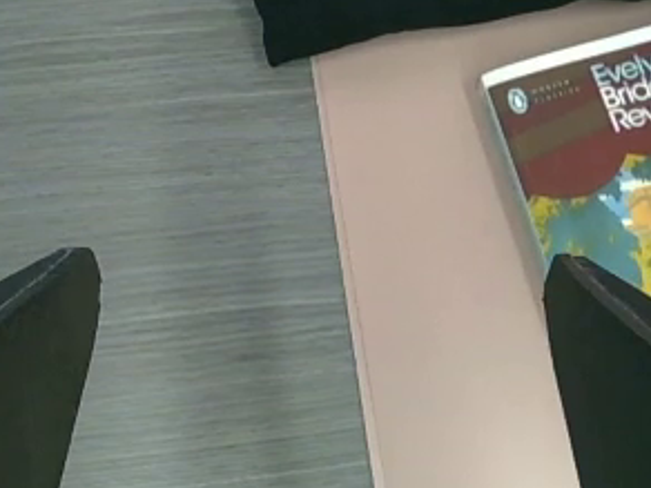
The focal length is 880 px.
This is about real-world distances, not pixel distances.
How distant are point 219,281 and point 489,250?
112mm

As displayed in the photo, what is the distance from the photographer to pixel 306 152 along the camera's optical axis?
36.8cm

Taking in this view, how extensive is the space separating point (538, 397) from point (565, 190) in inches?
3.28

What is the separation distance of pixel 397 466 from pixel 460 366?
0.05 metres

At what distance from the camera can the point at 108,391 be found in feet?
1.12

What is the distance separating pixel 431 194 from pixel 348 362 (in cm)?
7.7

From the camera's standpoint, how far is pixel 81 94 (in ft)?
1.20

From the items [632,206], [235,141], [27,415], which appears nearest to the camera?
[27,415]

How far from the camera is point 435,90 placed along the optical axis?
37.6cm

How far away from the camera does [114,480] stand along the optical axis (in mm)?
336

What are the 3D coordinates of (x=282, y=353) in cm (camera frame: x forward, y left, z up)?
(35.1, 1.7, -4.3)

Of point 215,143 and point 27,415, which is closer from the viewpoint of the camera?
point 27,415

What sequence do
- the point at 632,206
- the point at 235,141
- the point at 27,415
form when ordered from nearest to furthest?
the point at 27,415
the point at 632,206
the point at 235,141

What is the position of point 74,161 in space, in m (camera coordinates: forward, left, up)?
(0.358, 0.103, 0.034)

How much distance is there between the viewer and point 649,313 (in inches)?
4.41

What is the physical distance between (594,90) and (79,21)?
0.721ft

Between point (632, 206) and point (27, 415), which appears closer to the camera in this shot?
point (27, 415)

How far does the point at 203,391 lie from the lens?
34.5 centimetres

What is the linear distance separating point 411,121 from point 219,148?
0.271ft

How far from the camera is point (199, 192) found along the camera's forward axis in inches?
14.20

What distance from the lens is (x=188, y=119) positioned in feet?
1.20

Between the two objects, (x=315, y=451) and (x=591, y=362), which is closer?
(x=591, y=362)

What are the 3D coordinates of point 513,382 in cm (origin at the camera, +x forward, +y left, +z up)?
(35.4, -7.5, -5.5)
